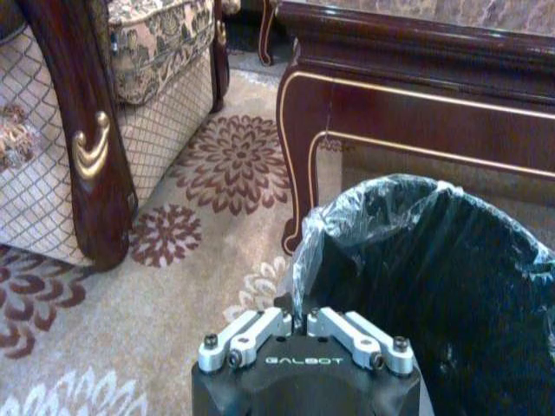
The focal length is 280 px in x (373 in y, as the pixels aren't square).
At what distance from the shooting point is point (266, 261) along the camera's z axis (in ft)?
2.667

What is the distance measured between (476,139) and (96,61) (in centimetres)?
79.9

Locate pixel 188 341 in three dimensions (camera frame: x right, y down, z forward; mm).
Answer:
(-215, 231, 647)

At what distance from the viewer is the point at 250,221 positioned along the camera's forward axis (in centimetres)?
91.0

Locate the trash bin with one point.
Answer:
(434, 285)

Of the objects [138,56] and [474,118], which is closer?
[474,118]

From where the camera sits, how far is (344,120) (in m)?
0.614

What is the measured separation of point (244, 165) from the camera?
3.609ft

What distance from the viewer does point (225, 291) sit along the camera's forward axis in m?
0.739

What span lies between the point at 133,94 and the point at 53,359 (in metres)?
0.487

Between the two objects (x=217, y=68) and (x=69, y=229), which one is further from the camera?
(x=217, y=68)

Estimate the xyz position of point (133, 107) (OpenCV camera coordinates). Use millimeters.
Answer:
(-391, -200, 742)

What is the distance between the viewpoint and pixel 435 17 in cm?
49.9

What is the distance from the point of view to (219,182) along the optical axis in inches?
40.29

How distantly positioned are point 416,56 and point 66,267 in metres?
0.925

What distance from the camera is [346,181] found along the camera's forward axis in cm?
107.8

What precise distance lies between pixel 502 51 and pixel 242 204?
2.378 feet
